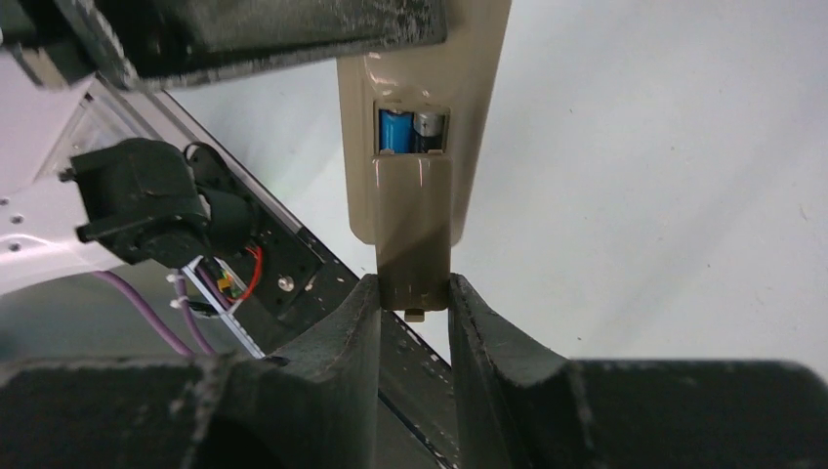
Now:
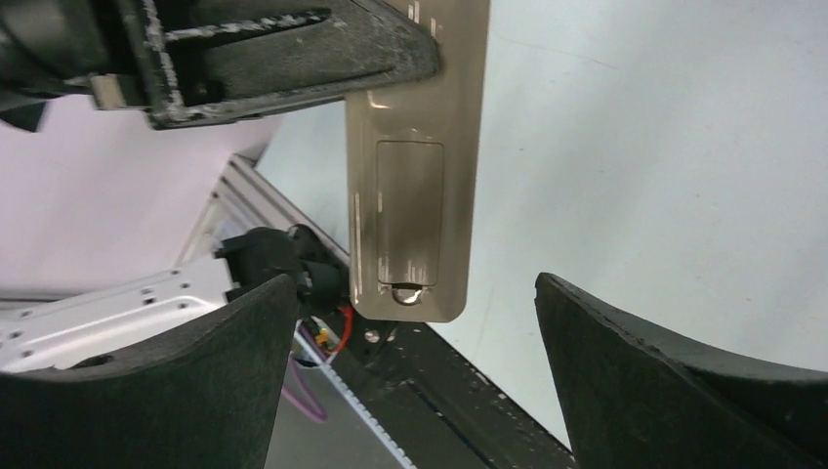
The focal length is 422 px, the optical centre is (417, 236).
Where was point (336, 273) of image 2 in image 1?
[245, 206]
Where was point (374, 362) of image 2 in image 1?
[287, 313]
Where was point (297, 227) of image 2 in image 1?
[197, 146]
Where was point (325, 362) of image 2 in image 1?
[227, 310]
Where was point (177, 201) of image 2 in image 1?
[30, 98]
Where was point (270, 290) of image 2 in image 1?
on the gripper
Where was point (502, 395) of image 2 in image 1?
[434, 356]
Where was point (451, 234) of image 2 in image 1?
moved
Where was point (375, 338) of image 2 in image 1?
[289, 286]
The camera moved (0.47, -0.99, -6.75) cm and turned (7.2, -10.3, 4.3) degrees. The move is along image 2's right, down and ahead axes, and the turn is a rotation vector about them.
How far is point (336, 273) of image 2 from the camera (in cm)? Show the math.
Same point in image 1: (245, 206)
Lens distortion: small
With the camera's turn undone = (245, 206) rotated by (-7.2, 10.3, -4.3) degrees = (328, 269)
Shift in x = 328 − 336 = -8 px, too small to triangulate
Depth by eye ≈ 49.4 cm
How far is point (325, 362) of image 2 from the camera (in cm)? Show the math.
Same point in image 1: (227, 310)
Lens distortion: small
With the camera's turn undone = (227, 310) rotated by (-7.2, 10.3, -4.3) degrees = (316, 371)
Shift in x = 316 − 325 = -9 px, too small to triangulate
Depth by eye ≈ 50.5 cm
